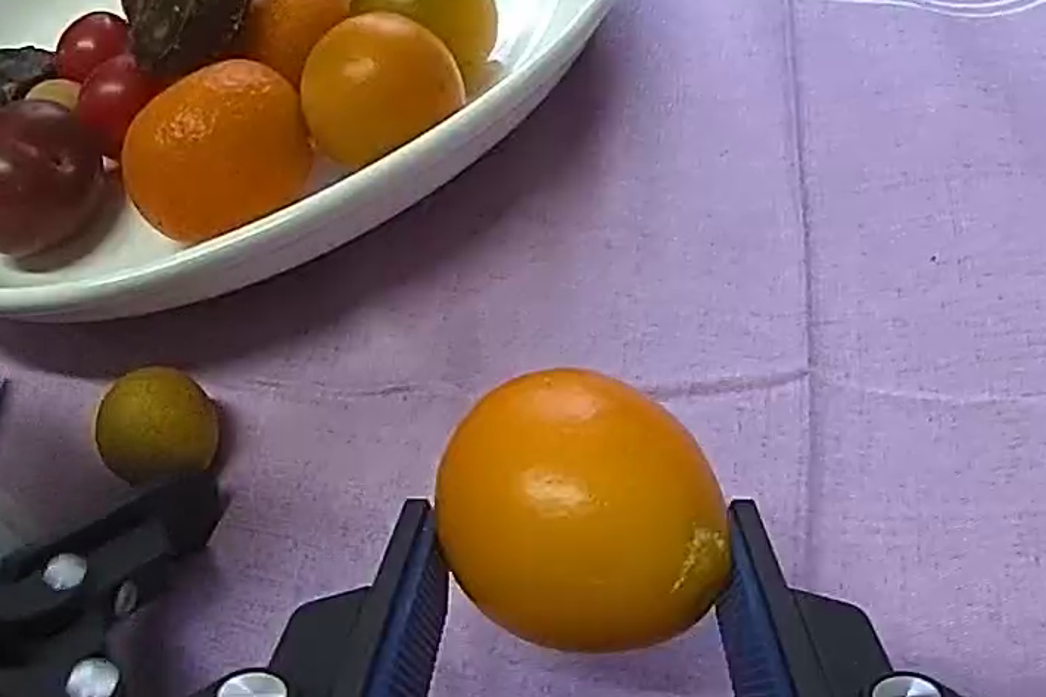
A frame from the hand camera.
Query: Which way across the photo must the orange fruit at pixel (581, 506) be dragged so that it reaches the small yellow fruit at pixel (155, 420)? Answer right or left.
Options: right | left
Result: left
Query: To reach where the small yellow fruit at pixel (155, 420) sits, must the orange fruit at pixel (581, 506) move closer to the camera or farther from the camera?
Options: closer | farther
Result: farther
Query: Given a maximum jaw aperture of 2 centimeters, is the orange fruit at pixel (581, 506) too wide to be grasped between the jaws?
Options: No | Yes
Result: Yes
